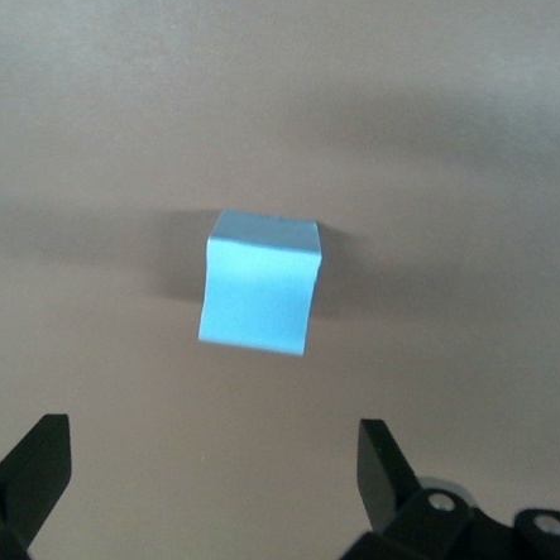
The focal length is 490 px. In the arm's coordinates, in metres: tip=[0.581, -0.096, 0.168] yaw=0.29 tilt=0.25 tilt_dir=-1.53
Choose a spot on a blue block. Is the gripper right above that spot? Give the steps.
Blue block: at (262, 283)
Going straight down, the gripper lands at: (238, 311)
Offset right in the picture: about 0.013 m
Offset up in the picture: about 0.016 m
Picture right, in the arm's axes = (cos(yaw), sin(yaw)) = (cos(0.29), sin(0.29)) = (0.958, 0.286)
Picture up, in the arm's axes = (-sin(yaw), cos(yaw)) = (-0.286, 0.958)
Move = offset right * picture right + offset up * picture up = 0.013 * (0.958, 0.286) + 0.016 * (-0.286, 0.958) = (0.008, 0.019) m
Target = tip + move = (0.581, -0.096) + (0.008, 0.019) = (0.589, -0.077) m
Distance to move = sqrt(0.008^2 + 0.019^2) = 0.021 m
Lined up (within 0.02 m)? 0.021 >= 0.02, so no
